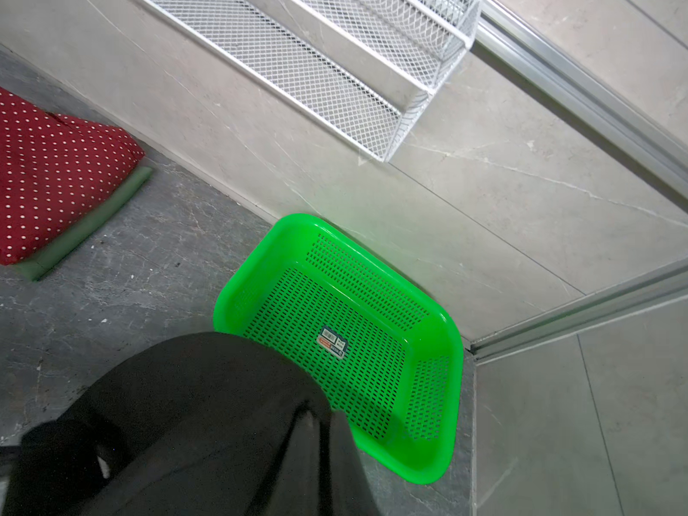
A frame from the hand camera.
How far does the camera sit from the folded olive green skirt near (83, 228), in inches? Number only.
15.5
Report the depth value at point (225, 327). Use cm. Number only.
35.0
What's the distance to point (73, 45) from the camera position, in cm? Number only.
46.5
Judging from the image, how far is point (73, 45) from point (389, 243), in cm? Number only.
63.7
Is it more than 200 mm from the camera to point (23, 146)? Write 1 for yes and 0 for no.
1
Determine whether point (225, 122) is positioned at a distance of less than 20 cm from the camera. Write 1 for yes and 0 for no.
0
